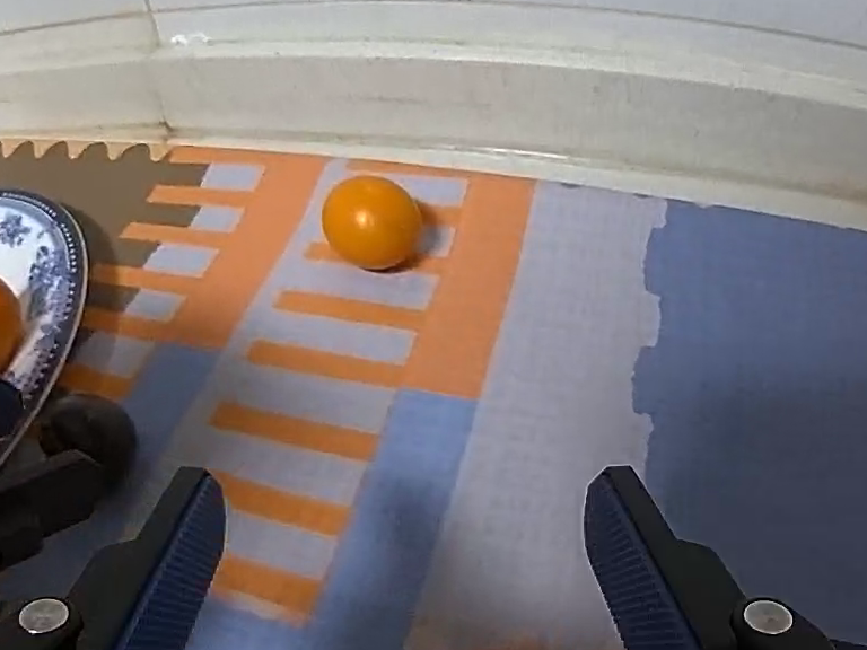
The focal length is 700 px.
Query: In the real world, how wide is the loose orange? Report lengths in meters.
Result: 0.037 meters
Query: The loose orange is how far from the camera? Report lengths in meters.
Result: 0.228 meters
